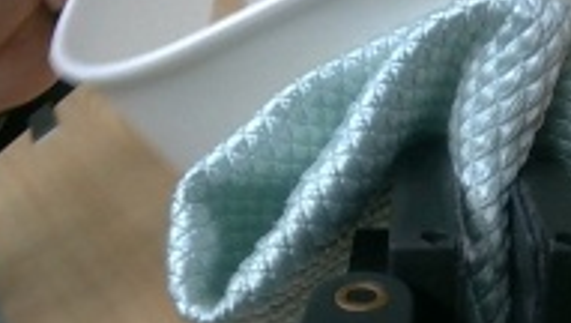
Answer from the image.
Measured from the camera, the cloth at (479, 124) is eighty-seven millimetres away.
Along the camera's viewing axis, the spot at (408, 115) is ninety-two millimetres out.
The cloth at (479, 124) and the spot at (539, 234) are twenty millimetres apart.
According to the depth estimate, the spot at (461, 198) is eighty-seven millimetres from the camera.
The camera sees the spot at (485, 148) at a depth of eighty-six millimetres.
